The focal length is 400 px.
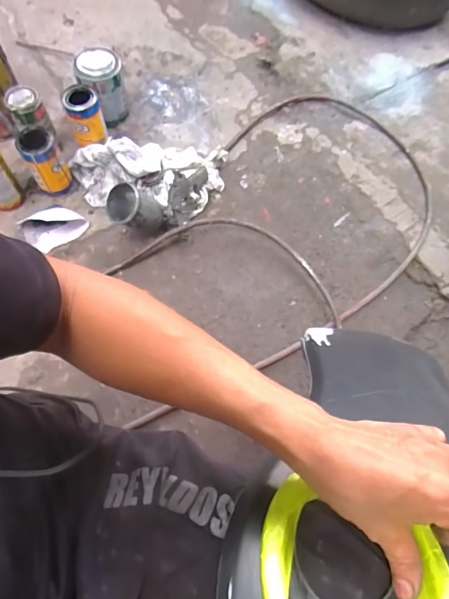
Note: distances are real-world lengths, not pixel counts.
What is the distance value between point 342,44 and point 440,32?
1.178 feet

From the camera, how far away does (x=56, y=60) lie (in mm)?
1044

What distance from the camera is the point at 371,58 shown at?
1.141 metres

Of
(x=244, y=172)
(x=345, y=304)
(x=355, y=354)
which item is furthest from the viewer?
(x=244, y=172)

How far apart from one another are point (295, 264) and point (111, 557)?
655 millimetres

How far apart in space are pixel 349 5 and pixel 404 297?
87.4cm

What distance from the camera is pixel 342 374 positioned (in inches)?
19.17

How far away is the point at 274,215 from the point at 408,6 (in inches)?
31.14

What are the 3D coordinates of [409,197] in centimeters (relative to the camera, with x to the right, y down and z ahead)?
(44.2, -24.1, 93.9)

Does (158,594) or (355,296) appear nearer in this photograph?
(158,594)

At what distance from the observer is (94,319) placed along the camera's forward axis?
307mm

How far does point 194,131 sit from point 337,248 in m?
0.446

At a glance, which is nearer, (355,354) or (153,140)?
(355,354)

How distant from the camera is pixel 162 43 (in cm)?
109.4

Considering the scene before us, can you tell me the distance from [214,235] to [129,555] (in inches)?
25.83

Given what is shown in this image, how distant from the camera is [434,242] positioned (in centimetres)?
90.1

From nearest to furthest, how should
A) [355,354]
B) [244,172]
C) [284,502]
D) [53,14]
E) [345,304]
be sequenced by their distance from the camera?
[284,502], [355,354], [345,304], [244,172], [53,14]

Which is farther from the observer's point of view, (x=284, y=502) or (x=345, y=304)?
(x=345, y=304)

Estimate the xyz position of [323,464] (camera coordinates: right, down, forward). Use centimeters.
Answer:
(7.1, 11.7, 27.9)

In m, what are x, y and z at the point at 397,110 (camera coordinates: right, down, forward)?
(0.463, -0.504, 1.058)

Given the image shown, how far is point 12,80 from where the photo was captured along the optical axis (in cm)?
83.7

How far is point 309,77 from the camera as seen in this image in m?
1.032

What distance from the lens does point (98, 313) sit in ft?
1.007
